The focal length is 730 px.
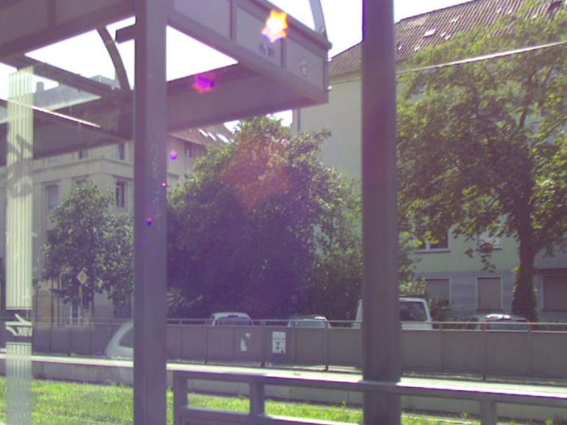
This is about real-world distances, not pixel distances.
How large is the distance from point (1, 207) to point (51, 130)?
2254 millimetres

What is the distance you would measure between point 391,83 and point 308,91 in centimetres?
178

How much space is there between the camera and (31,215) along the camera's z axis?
2935mm

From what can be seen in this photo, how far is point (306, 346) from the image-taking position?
48.5 ft

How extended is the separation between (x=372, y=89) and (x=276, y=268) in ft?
84.8

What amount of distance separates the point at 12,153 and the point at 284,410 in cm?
783

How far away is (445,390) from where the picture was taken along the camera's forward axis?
11133 mm

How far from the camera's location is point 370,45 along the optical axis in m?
2.46

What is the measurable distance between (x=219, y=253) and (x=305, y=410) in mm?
19835

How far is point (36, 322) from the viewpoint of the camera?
2.87 metres

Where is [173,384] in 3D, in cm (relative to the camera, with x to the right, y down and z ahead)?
(-202, 309, 1330)

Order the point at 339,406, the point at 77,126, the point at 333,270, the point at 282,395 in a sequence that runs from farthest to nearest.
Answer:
the point at 333,270 → the point at 282,395 → the point at 339,406 → the point at 77,126

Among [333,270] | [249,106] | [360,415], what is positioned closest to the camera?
[249,106]

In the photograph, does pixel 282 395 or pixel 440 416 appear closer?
pixel 440 416

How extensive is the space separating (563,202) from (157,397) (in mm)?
17200

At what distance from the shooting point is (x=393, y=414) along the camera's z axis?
10.3 metres

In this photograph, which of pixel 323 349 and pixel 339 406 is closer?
pixel 339 406

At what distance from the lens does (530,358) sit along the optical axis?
42.8 feet

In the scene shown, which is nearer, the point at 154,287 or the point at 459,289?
the point at 154,287

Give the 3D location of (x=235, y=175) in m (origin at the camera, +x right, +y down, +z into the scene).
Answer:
(-1.93, -1.40, 29.21)

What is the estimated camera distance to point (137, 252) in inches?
103

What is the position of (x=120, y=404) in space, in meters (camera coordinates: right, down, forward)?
(-2.35, 2.74, 10.33)

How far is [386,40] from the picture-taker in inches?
94.9
